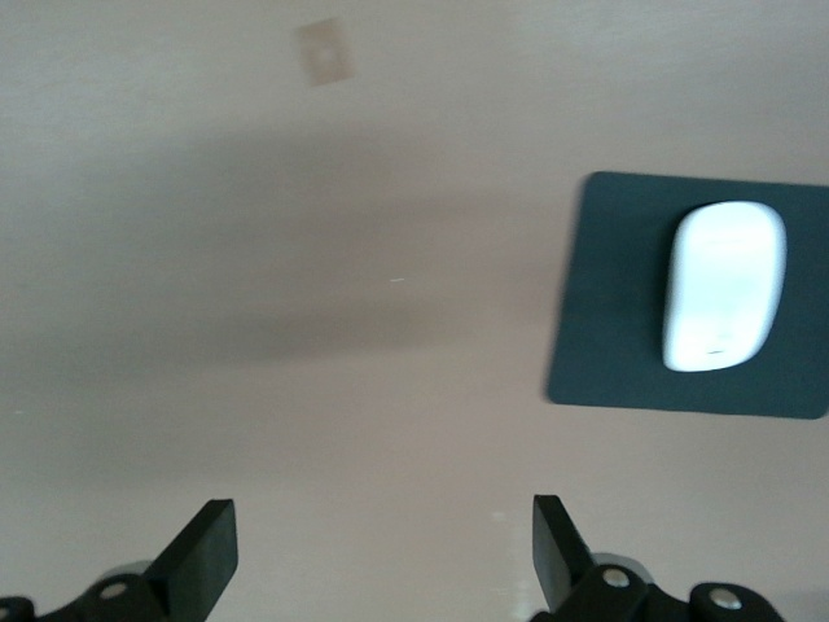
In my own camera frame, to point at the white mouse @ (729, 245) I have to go up.
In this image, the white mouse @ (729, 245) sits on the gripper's right.
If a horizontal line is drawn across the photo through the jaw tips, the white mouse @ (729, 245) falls above it.
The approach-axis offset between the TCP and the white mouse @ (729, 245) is 131 millimeters.
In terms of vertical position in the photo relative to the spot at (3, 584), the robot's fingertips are further up.
